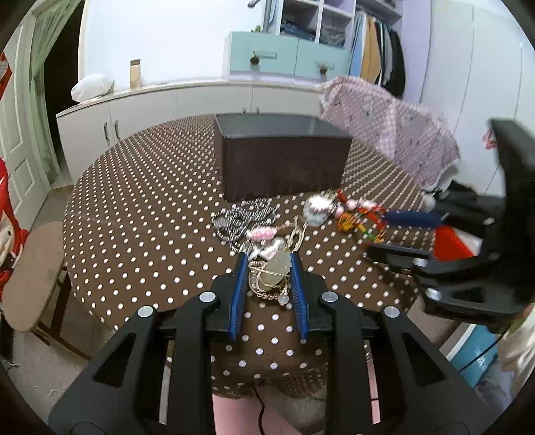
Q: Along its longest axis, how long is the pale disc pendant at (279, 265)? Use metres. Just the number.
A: 0.029
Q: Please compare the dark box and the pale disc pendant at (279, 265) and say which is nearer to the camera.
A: pale disc pendant
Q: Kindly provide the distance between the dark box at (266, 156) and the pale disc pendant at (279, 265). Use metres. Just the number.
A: 0.101
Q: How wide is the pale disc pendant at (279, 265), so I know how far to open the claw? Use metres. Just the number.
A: 0.013
